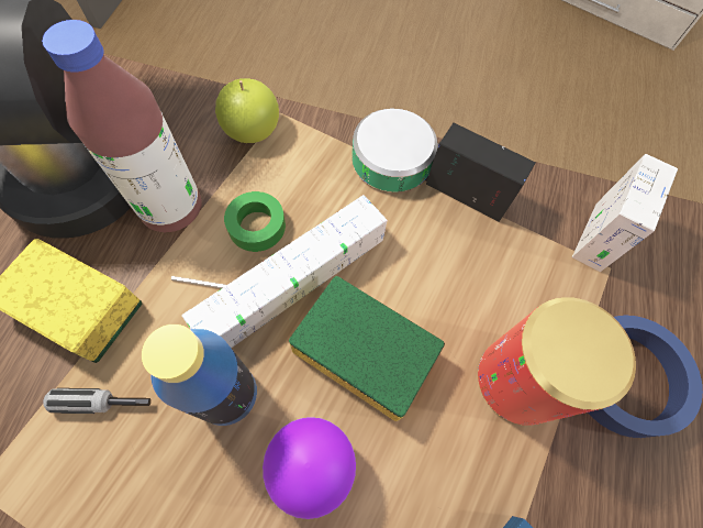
depth to the box seen at (478, 172): 42 cm
distance camera to the sponge seen at (66, 300): 37 cm
the sponge seen at (66, 300) to the box seen at (478, 172) dist: 37 cm
the screwdriver seen at (86, 400) depth from viewpoint: 36 cm
line length the screwdriver seen at (86, 400) to the spot at (584, 290): 44 cm
distance between the spot at (506, 221) and the spot at (14, 310): 44 cm
which farther the spot at (304, 469) or the spot at (97, 251): the spot at (97, 251)
the spot at (567, 300) depth (from camera): 31 cm
